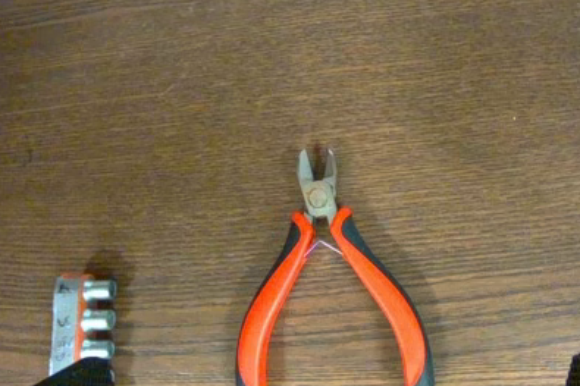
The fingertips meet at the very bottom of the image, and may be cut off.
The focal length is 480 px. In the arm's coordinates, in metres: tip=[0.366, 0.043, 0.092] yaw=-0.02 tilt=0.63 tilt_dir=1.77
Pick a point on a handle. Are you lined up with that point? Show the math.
Handle: pixel (392, 300)
Going straight down, the gripper lands at: (380, 336)
Offset right in the image ≈ 0.006 m
Offset up in the image ≈ 0.014 m
Image right, in the arm's axes = (cos(yaw), sin(yaw)) = (cos(-0.02), sin(-0.02)) = (1.000, -0.020)
Image up, in the arm's axes = (-sin(yaw), cos(yaw)) = (0.020, 1.000)
Move = offset right * image right + offset up * image up = 0.006 * (1.000, -0.020) + 0.014 * (0.020, 1.000) = (0.006, 0.014) m
Goal = tip + move = (0.366, 0.043) + (0.006, 0.014) = (0.372, 0.057) m
Length of the move = sqrt(0.006^2 + 0.014^2) = 0.015 m
Lined up (within 0.02 m)? 0.015 < 0.02, so yes
